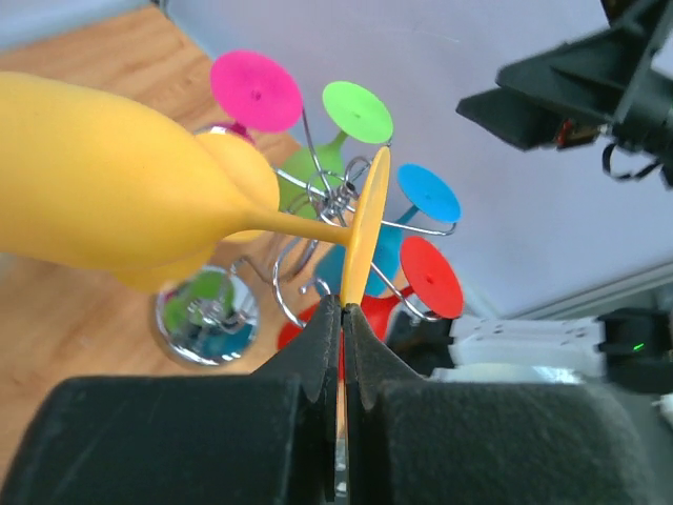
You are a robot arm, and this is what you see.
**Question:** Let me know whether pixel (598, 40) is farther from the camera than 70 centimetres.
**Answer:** no

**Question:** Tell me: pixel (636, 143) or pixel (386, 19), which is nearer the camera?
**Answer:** pixel (636, 143)

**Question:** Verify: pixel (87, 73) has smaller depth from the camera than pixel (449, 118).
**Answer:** yes

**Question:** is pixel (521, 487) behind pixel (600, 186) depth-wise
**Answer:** no

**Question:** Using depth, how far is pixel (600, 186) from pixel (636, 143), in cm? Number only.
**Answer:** 41.1

